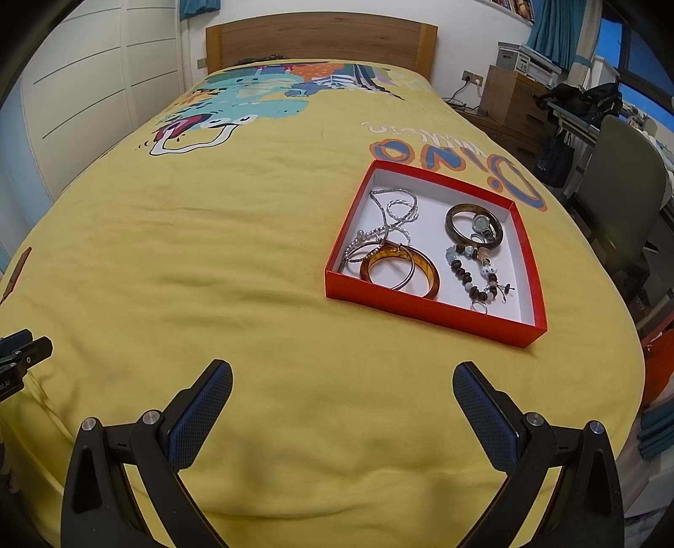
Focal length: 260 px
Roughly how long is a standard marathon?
A standard marathon is about 42 kilometres long.
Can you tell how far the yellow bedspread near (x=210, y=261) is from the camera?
It's 24.1 cm away.
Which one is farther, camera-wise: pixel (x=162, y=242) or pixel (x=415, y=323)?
Farther: pixel (x=162, y=242)
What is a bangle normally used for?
A bangle is worn around the wrist as jewellery.
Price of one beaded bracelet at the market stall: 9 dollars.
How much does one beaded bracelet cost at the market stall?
One beaded bracelet costs 9 dollars at the market stall.
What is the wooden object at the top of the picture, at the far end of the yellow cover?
It is the headboard of a bed.
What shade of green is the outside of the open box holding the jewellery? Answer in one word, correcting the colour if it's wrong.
Red
